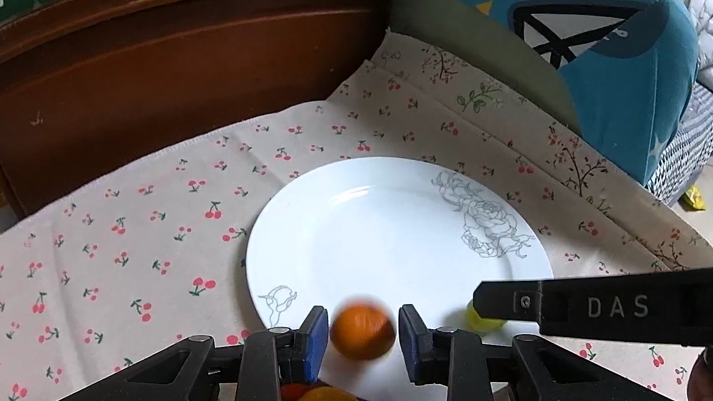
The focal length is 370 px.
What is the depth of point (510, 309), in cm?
14.0
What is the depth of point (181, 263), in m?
0.22
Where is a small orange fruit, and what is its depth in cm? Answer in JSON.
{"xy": [363, 332], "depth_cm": 13.9}
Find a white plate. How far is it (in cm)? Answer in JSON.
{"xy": [388, 231], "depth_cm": 26.0}
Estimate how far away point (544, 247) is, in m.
0.27
